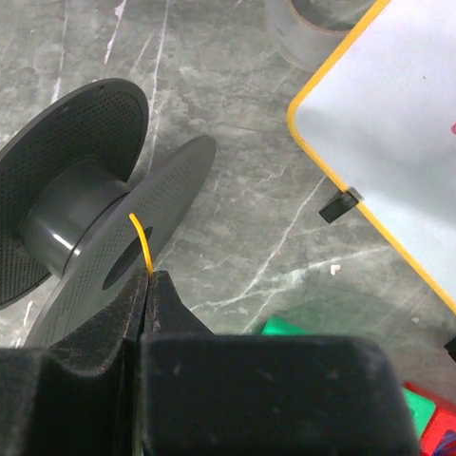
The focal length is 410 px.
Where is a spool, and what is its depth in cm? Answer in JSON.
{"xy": [41, 223], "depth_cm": 25.6}
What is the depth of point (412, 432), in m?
0.030
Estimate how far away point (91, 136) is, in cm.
26.3
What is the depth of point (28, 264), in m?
0.297
